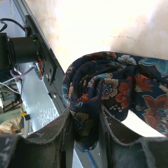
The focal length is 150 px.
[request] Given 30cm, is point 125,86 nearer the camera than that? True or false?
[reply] true
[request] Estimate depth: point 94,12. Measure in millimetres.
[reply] 189
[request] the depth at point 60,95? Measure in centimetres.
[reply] 34.4
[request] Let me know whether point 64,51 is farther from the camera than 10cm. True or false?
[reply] true
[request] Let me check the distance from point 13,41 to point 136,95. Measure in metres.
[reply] 0.304
